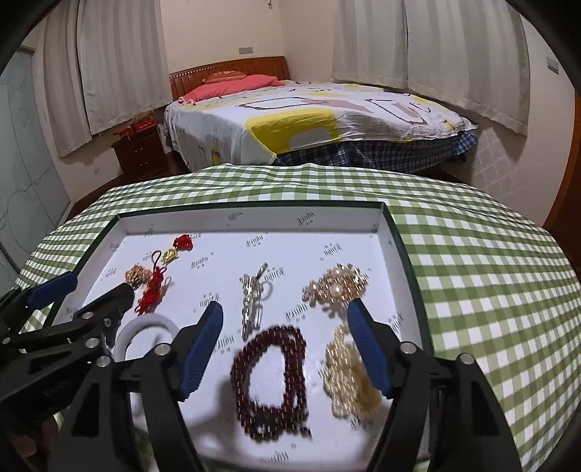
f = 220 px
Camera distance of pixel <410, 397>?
Looks like 4.9 centimetres.

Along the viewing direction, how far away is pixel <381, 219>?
Depth: 20.5 centimetres.

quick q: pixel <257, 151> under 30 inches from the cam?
Yes

